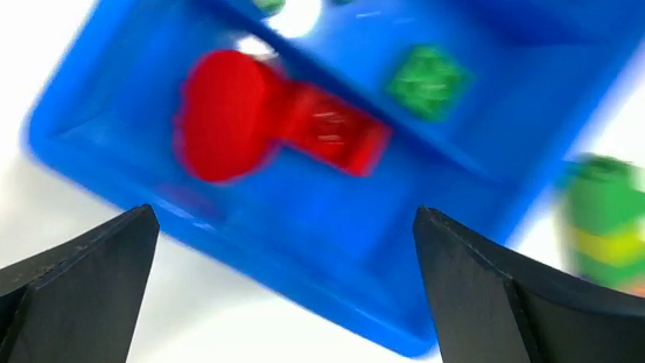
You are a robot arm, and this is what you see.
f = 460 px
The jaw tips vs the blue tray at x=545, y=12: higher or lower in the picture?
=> lower
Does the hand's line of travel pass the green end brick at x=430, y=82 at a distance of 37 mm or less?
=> nope
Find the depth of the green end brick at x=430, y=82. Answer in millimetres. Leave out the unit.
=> 253
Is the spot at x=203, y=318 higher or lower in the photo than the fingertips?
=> lower
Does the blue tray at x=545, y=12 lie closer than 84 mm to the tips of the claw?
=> nope
